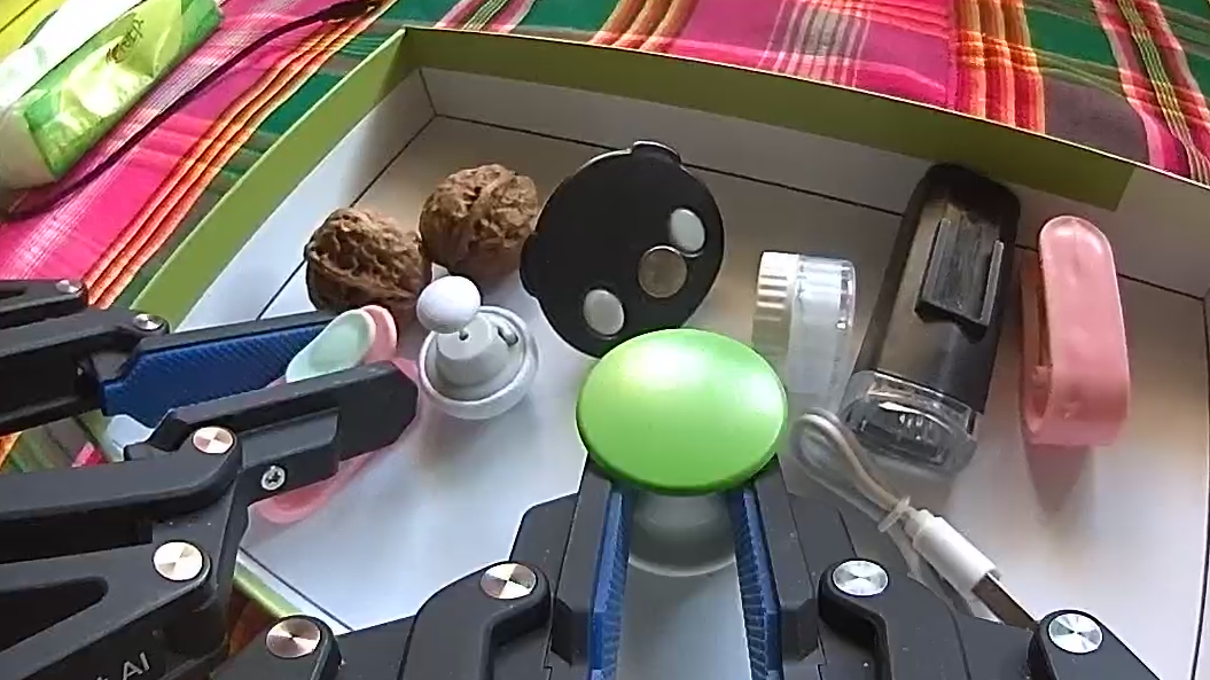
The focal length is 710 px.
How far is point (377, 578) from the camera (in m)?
0.122
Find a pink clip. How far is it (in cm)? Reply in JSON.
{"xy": [1072, 348], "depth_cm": 11.8}
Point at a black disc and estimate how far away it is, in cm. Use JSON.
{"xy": [638, 262], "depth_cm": 14.5}
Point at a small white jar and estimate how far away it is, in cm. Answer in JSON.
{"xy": [803, 313], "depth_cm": 12.5}
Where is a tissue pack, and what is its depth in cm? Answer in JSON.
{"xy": [93, 61], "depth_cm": 23.1}
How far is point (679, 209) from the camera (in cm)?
15.1
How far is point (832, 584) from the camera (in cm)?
7.7
